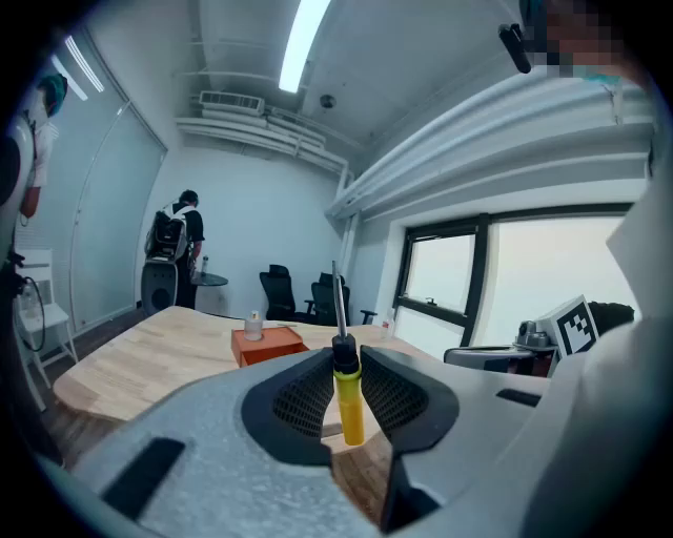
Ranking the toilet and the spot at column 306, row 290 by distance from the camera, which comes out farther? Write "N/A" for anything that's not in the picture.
N/A

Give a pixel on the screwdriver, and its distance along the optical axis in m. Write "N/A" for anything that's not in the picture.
column 347, row 398, 0.1 meters

